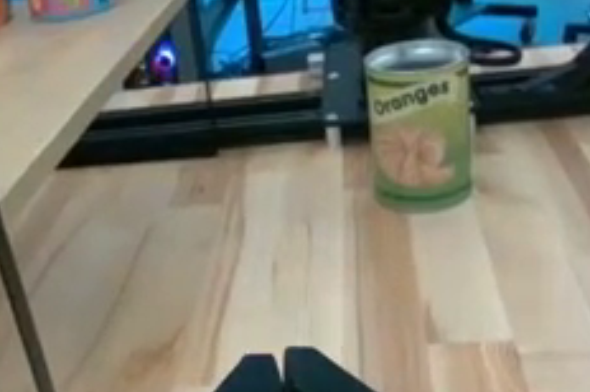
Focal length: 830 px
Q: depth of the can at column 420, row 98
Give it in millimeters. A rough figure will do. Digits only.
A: 523
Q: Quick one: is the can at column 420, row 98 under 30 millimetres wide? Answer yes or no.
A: no
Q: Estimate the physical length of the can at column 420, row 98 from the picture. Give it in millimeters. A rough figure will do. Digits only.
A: 111
